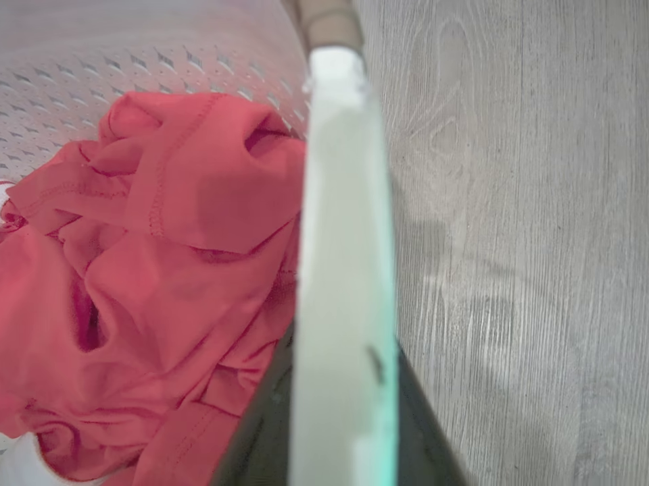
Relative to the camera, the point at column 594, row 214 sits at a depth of 305 millimeters.
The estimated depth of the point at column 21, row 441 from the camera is 162 millimeters.
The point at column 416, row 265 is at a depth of 328 millimeters.
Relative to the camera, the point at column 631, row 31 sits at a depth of 314 millimeters.
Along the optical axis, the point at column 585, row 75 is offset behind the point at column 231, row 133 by 206 millimeters.
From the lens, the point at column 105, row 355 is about 140 millimeters away.
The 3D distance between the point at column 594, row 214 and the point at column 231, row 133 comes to 347 millimeters.
